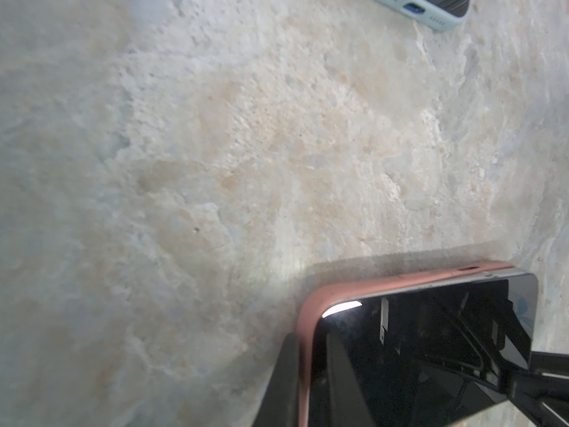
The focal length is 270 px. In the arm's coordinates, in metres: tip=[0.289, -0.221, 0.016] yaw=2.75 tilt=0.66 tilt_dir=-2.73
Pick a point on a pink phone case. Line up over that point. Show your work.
Pink phone case: at (341, 292)
Where the gripper would land: (309, 348)
Error right in the image ≈ 0.014 m
Error up in the image ≈ 0.016 m
Image right, in the arm's axes = (cos(yaw), sin(yaw)) = (cos(2.75), sin(2.75)) = (-0.924, 0.382)
Image up, in the arm's axes = (-sin(yaw), cos(yaw)) = (-0.382, -0.924)
Move = error right · image right + error up · image up = 0.014 · (-0.924, 0.382) + 0.016 · (-0.382, -0.924) = (-0.019, -0.009) m
Target = tip + move = (0.289, -0.221) + (-0.019, -0.009) = (0.270, -0.230) m
Distance to move = √((-0.019)² + (-0.009)²) = 0.021 m
Lined up before moving (within 0.02 m)? 0.021 ≥ 0.02, so no
